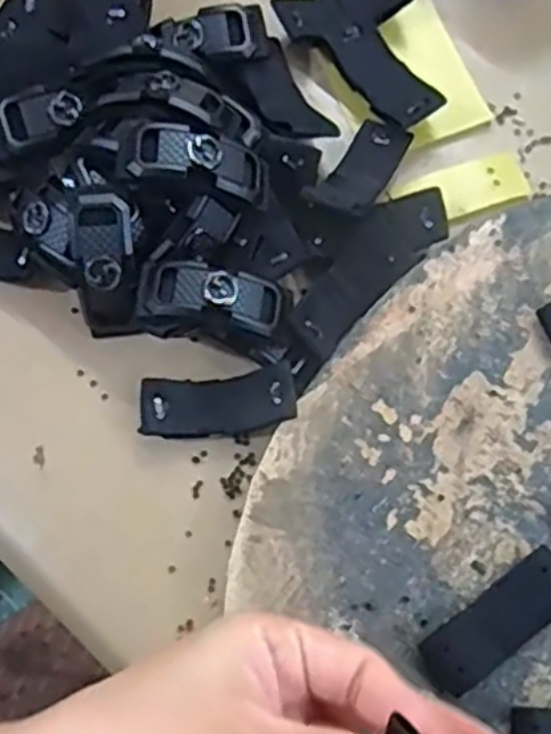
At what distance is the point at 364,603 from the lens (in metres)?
0.318

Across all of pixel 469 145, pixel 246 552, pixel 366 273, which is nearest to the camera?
pixel 246 552

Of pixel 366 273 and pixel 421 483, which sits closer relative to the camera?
pixel 421 483

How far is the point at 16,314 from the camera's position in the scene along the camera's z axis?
0.376 m

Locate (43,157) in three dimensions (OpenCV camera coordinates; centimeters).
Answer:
(-10.3, -9.0, 37.7)

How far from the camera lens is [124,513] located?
344 mm

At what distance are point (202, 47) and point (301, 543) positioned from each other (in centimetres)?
23.0

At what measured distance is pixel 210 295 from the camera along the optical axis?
0.337 meters

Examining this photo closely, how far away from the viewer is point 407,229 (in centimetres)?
37.4

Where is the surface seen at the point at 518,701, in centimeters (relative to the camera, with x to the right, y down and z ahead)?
(9.5, 13.2, 30.4)

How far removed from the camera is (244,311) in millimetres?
339

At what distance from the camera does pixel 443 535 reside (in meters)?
0.327

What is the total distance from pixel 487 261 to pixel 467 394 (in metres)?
0.064

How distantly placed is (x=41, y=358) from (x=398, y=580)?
7.23 inches

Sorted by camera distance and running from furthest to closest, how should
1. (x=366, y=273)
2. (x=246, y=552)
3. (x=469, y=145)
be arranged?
1. (x=469, y=145)
2. (x=366, y=273)
3. (x=246, y=552)

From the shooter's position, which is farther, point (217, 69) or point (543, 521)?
point (217, 69)

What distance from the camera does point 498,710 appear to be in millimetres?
302

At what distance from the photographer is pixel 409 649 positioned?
0.310m

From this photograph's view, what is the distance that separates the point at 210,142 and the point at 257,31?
3.53 inches

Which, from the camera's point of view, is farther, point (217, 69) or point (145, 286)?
point (217, 69)

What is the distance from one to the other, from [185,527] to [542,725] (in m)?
0.162

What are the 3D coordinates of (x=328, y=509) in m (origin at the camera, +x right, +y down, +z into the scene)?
(0.022, 0.060, 0.330)

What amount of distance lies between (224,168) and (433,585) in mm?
190
